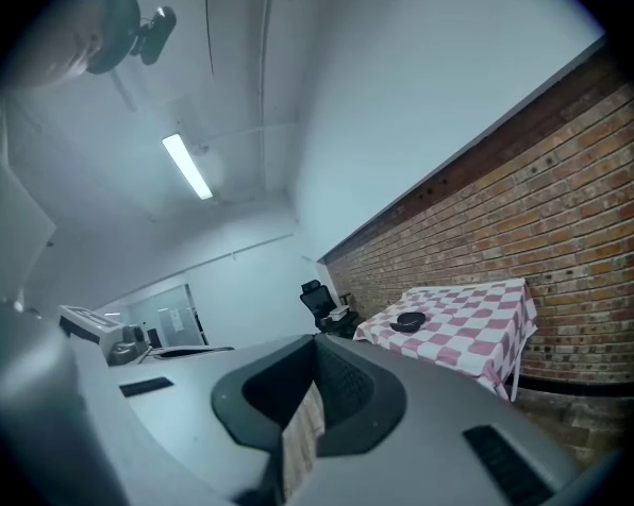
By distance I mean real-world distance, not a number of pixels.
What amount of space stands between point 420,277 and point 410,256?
18.7cm

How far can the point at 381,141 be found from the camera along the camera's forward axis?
88.0cm

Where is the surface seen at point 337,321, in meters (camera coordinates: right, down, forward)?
(0.297, 0.985, 2.185)

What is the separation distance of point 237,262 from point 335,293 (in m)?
1.960

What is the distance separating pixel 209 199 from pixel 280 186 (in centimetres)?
145.3

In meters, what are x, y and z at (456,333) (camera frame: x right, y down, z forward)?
(0.523, 0.298, 0.447)

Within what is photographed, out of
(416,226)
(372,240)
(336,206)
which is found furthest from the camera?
(336,206)

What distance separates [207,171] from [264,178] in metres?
0.987

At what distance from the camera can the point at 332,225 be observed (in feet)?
6.405

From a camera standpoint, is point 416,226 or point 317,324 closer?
point 416,226

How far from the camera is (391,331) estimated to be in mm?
728

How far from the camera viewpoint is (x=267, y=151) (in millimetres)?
2149

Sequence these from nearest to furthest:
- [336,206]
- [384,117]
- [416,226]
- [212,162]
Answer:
1. [384,117]
2. [416,226]
3. [336,206]
4. [212,162]

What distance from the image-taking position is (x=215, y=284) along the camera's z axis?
2716 mm

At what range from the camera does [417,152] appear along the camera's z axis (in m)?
0.702

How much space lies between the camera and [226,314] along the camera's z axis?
2.651 m

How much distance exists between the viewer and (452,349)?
0.387 metres

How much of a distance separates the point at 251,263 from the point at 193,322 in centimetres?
167.9

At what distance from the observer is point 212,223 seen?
290.3cm

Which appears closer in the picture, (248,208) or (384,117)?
(384,117)

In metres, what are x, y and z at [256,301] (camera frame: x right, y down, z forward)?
(-1.114, 0.892, 2.805)

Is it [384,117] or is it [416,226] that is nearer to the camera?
[384,117]

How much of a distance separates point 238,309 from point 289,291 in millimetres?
1017
